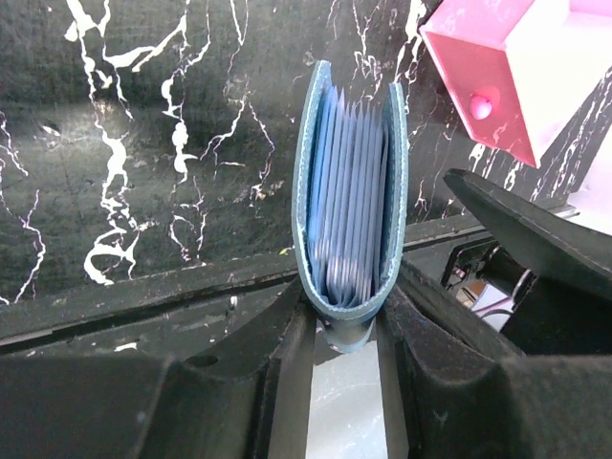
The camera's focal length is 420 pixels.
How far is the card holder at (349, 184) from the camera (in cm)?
11.2
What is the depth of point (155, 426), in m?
0.035
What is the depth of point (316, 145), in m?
0.114
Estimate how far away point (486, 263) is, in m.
0.576
